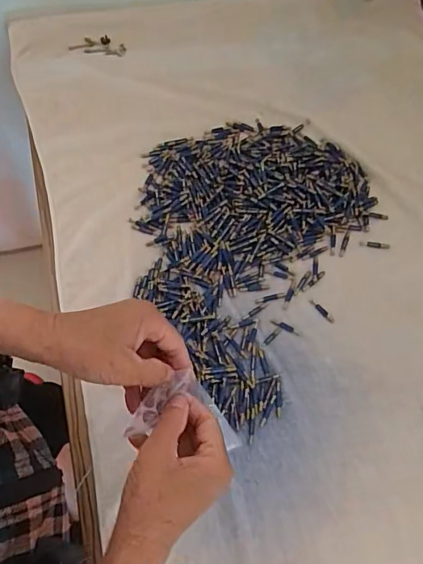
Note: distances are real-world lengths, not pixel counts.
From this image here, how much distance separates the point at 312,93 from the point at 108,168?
328 mm

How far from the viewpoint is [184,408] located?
0.363 meters

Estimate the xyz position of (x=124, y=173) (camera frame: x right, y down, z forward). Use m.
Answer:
(-0.122, -0.151, 0.659)

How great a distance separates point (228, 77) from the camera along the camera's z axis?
74.1 cm

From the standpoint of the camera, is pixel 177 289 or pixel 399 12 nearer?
pixel 177 289

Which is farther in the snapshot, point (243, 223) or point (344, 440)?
point (243, 223)

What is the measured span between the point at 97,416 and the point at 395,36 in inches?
28.72

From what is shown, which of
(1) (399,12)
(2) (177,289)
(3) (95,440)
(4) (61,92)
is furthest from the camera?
(1) (399,12)

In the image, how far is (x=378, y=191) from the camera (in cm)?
68.4

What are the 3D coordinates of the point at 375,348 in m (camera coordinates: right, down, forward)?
(0.203, 0.083, 0.594)

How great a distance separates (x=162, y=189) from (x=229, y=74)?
236 mm

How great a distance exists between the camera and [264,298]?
1.995ft

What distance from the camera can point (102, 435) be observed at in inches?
20.72

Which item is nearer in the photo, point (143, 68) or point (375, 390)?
point (375, 390)

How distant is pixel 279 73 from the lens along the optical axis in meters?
0.742

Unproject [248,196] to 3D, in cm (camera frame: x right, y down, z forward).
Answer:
(4.8, -11.4, 64.3)

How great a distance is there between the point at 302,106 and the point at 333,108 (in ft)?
0.151

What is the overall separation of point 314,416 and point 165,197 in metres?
0.340

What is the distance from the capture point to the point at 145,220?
0.631 m

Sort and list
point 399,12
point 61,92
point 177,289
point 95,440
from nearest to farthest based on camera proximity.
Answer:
point 95,440
point 177,289
point 61,92
point 399,12

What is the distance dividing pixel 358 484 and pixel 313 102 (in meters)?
0.533

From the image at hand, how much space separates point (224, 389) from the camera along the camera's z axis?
550mm

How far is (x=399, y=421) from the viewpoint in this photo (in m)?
0.564
